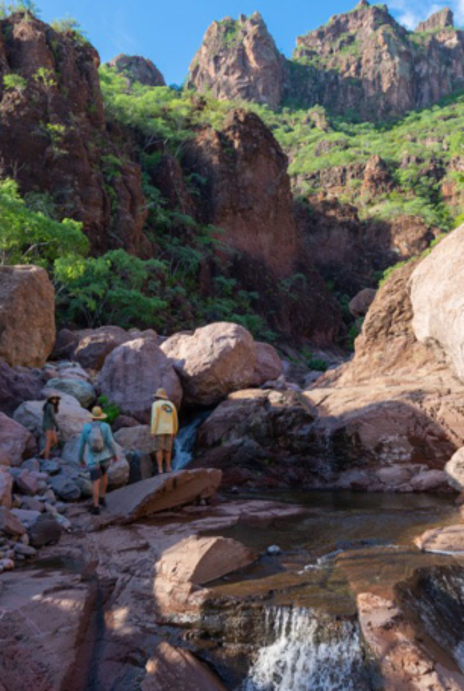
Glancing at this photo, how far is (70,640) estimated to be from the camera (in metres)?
5.25

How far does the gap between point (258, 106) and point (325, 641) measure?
76.5 meters

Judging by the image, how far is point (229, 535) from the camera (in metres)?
7.70

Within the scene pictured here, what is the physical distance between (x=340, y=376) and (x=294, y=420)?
483 cm

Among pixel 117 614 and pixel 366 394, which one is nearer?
pixel 117 614

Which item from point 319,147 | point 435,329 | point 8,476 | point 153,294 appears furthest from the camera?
point 319,147

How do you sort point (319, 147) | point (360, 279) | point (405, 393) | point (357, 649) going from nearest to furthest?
1. point (357, 649)
2. point (405, 393)
3. point (360, 279)
4. point (319, 147)

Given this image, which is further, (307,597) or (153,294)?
(153,294)

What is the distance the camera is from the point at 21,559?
6762 mm

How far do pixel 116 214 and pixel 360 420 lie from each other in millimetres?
19741

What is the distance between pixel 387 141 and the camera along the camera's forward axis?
227 ft

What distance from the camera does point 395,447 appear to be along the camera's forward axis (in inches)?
464

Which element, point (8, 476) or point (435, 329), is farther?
point (435, 329)

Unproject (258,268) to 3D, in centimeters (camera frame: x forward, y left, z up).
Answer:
(3696, -172, 485)

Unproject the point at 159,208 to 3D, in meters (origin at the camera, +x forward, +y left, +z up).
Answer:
(33.21, 4.01, 7.71)

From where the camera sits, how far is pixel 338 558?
6599 millimetres

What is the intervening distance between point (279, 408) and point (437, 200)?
45901mm

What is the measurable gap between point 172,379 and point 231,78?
74.4 m

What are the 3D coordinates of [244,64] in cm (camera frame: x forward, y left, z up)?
(7898, -184, 3771)

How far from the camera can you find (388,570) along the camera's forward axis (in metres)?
5.91

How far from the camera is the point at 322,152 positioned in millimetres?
64580

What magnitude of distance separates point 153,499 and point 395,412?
5.88 meters

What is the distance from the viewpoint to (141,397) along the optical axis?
1332cm
